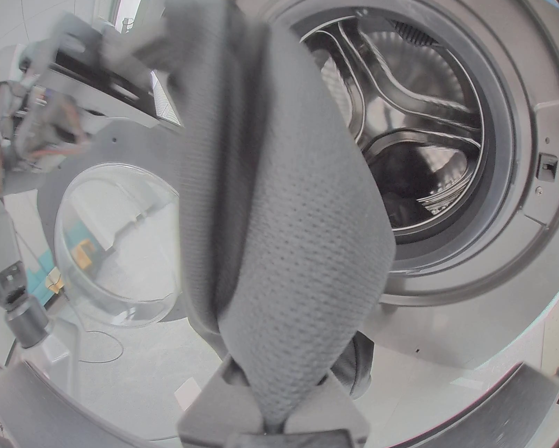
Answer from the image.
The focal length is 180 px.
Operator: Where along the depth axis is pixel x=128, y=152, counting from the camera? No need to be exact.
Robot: 21 cm.
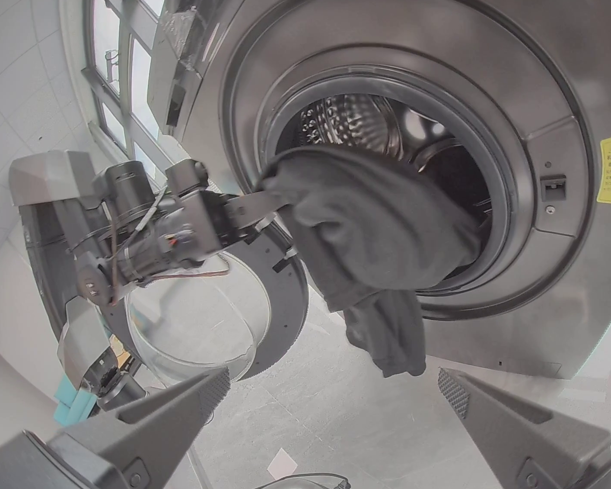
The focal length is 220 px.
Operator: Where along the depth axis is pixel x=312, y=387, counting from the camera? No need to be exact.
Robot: 61 cm.
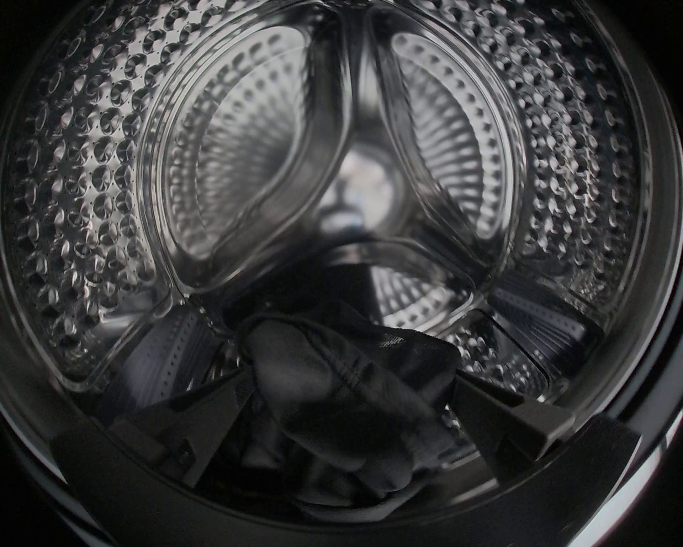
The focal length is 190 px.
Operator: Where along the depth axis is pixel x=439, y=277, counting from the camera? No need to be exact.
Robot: 24 cm.
